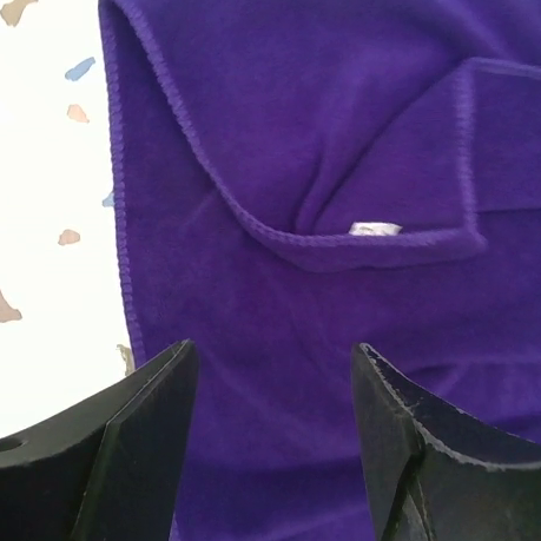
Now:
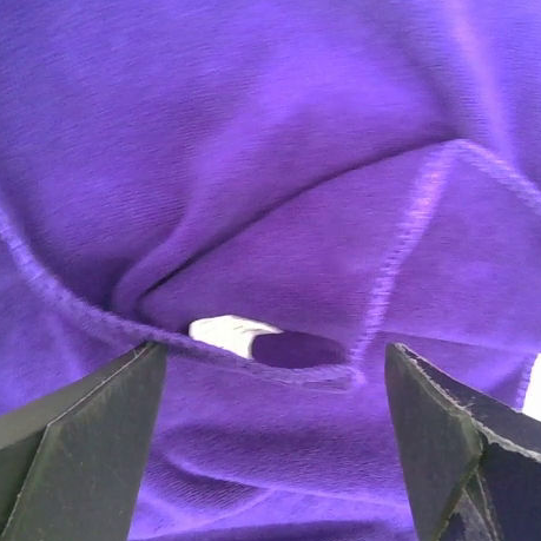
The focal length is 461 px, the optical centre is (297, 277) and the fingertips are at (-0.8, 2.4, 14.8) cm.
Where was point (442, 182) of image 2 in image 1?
[471, 90]
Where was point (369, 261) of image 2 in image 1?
[446, 156]
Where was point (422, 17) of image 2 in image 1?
out of view
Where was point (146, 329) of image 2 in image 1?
[323, 238]
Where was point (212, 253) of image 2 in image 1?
[348, 177]
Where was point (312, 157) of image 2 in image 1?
[385, 102]
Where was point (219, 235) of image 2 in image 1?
[349, 164]
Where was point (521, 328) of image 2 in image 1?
out of view
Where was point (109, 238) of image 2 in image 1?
[284, 185]
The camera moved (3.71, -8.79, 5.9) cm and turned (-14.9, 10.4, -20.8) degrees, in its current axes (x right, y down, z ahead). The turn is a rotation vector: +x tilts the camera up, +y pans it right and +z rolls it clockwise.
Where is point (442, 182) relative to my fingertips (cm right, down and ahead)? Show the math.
Match in image 1: (471, 90)
Lens distortion: small
With the camera's turn undone = (471, 90) rotated by (14.9, -10.4, 20.8) degrees = (477, 21)
Parallax in y = 21 - 182 = -161 px
Pixels from centre = 21 - 277 = -256 px
Depth = (focal length * move down - pixels from centre * move ahead) / parallax = (461 * (-8.79) - (-256) * 5.9) / (-161) = (-4052.19 - (-1510.4)) / (-161) = -2541.79 / (-161) = 15.8 cm
Right of the camera = (x - centre x) * depth / focal length = (442 - 297) * 15.8 / 461 = 5.0 cm
Down from the camera = (y - centre y) * depth / focal length = (182 - 277) * 15.8 / 461 = -3.3 cm
From the fingertips = (right, down, depth) - fingertips = (5.0, -3.3, 15.8) - (-0.8, 2.4, 14.8) = (5.8, -5.7, 1.0) cm
Is that point where the fingertips would close? no
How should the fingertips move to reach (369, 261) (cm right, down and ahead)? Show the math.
Match in image 1: (446, 156)
Lens distortion: small
With the camera's turn undone = (446, 156) rotated by (14.9, -10.4, 20.8) degrees = (424, 79)
Parallax in y = 79 - 261 = -182 px
Pixels from centre = 79 - 277 = -198 px
Depth = (focal length * move down - pixels from centre * move ahead) / parallax = (461 * (-8.79) - (-198) * 5.9) / (-182) = (-4052.19 - (-1168.2)) / (-182) = -2883.99 / (-182) = 15.8 cm
Right of the camera = (x - centre x) * depth / focal length = (369 - 297) * 15.8 / 461 = 2.5 cm
Down from the camera = (y - centre y) * depth / focal length = (261 - 277) * 15.8 / 461 = -0.5 cm
From the fingertips = (right, down, depth) - fingertips = (2.5, -0.5, 15.8) - (-0.8, 2.4, 14.8) = (3.3, -2.9, 1.0) cm
Is that point where the fingertips would close? no
